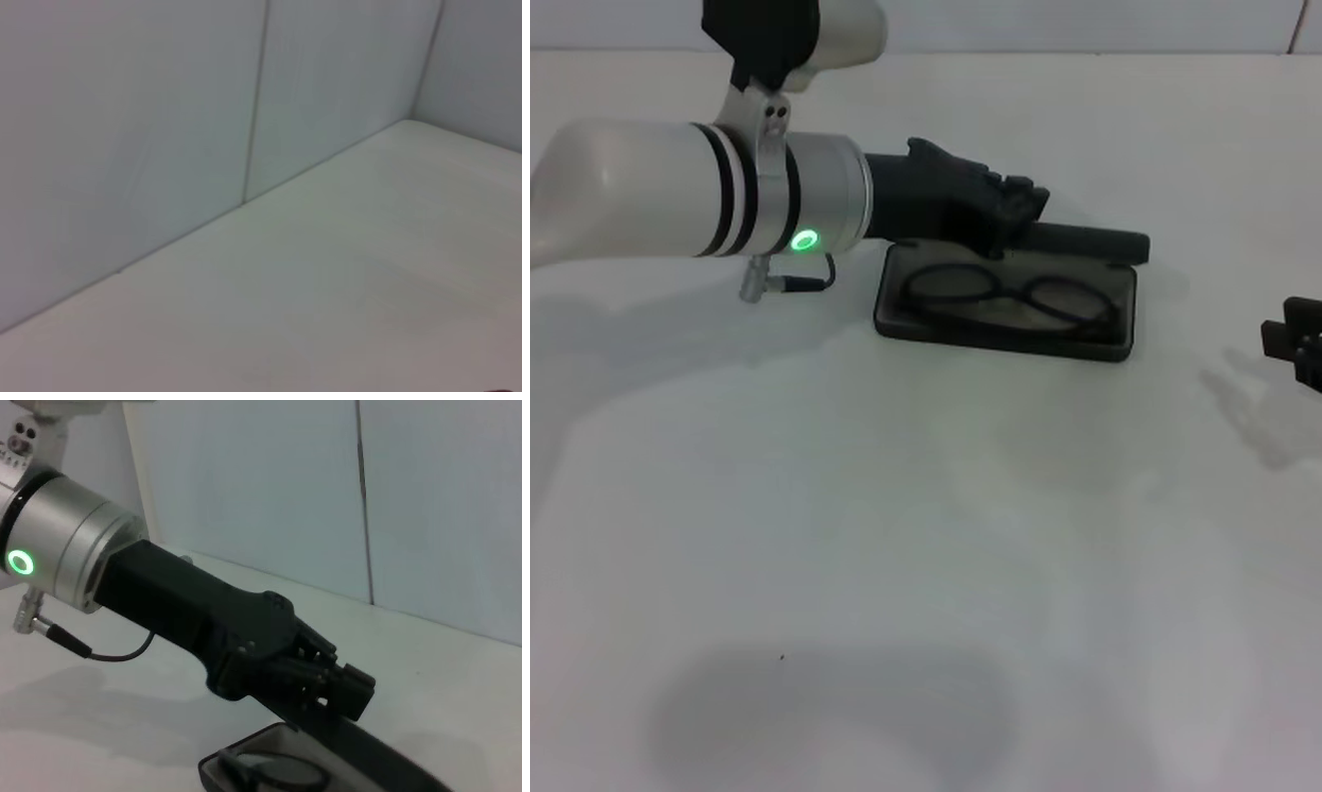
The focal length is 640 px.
viewer distance to the case at (225, 785): 365 millimetres
point (257, 528) distance from viewpoint: 655 millimetres
point (435, 744) camera depth: 377 millimetres
camera depth of point (305, 477): 568 millimetres
depth reading for point (268, 462): 605 millimetres
point (163, 716) camera distance: 452 millimetres
Euclidean distance point (268, 462) to point (87, 431): 293 millimetres
point (435, 744) → the case at (225, 785) length: 125 millimetres
